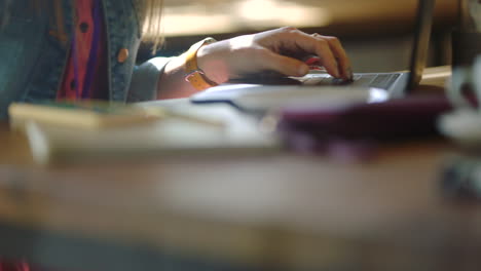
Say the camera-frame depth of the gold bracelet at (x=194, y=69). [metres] 0.919
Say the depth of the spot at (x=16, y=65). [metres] 0.866
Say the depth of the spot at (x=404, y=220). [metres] 0.406
